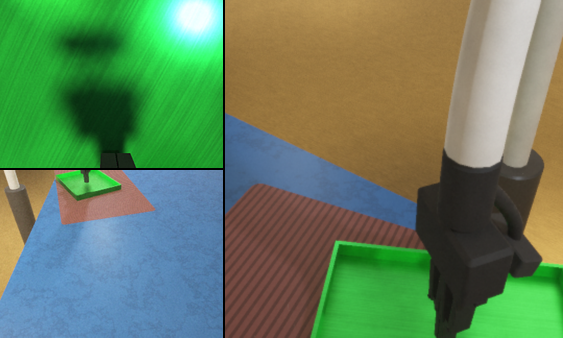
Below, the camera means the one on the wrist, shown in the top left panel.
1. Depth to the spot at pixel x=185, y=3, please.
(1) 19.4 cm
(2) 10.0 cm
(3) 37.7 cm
2
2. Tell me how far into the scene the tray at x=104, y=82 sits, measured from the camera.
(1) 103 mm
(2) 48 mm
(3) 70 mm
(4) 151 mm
1
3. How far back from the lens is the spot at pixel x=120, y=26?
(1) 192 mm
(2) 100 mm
2
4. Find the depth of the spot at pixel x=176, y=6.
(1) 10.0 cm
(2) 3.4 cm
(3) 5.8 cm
1
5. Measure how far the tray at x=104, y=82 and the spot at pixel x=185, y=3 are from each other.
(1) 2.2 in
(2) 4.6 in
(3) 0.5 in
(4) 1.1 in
1
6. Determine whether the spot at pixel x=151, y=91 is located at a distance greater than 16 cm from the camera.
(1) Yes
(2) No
2
